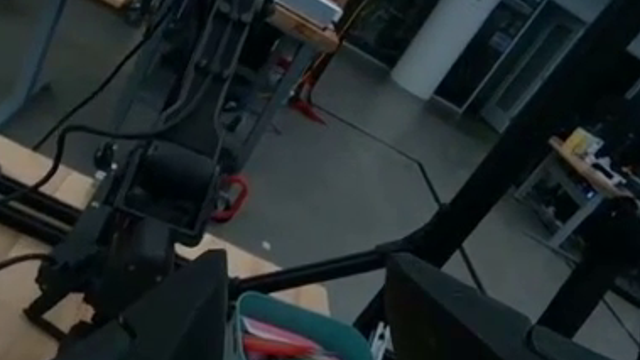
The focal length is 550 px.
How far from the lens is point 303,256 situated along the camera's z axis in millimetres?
2738

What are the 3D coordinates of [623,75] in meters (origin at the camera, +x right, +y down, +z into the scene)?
(2.980, -1.032, 5.708)

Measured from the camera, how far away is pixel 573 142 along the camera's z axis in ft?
17.163

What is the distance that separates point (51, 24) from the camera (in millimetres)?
2249

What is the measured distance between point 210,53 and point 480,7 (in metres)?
5.727

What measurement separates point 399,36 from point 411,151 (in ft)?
5.128

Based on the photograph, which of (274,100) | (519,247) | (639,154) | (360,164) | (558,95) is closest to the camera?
(558,95)

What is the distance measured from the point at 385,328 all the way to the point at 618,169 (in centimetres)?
504.4

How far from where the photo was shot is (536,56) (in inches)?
236.07

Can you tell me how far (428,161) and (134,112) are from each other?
3.059 metres

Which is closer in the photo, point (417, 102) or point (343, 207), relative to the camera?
point (343, 207)

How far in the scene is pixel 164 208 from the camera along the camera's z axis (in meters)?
0.477

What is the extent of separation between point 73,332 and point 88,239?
21.1 centimetres

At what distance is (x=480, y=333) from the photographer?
73 millimetres

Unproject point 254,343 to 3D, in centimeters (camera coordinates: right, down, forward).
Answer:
(-7.7, 19.0, 62.7)

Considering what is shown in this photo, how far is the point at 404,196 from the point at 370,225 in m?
0.872

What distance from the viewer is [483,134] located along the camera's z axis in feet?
20.948

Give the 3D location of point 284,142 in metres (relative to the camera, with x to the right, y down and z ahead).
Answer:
(-0.258, -0.259, 3.844)

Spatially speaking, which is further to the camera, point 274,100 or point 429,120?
point 429,120

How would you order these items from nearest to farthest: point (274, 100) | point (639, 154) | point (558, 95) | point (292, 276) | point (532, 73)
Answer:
point (558, 95)
point (292, 276)
point (274, 100)
point (639, 154)
point (532, 73)

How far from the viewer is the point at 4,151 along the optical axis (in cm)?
77.3

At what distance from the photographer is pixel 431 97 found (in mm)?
6134

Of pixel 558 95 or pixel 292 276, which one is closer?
pixel 558 95
